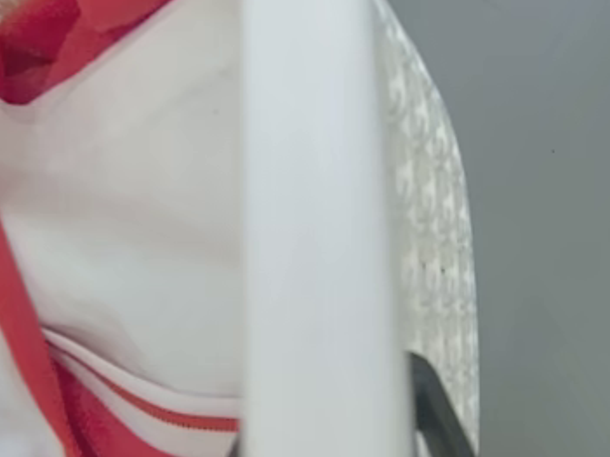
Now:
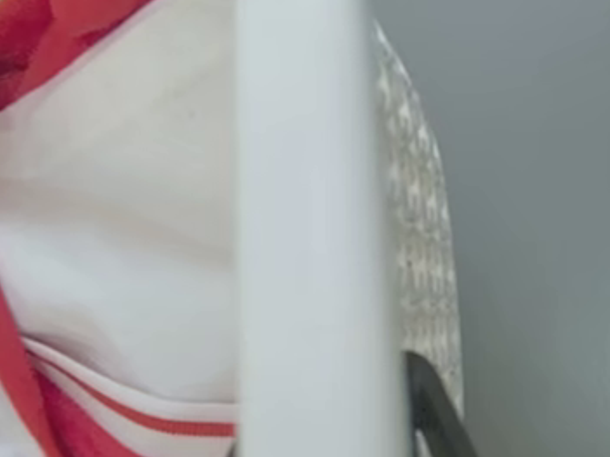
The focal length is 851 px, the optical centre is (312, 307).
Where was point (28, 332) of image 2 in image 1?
[48, 324]
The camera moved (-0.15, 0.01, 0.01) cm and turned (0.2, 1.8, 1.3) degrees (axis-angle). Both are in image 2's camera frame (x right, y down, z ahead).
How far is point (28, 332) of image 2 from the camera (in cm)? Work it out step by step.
Same point in image 1: (48, 324)
Lens distortion: small
Without the rotation = (48, 324) rotated by (-0.2, -1.8, -1.3) degrees = (19, 334)
Parallax in x = 19 - 28 = -9 px, too small to triangulate
Depth by eye ≈ 17.0 cm
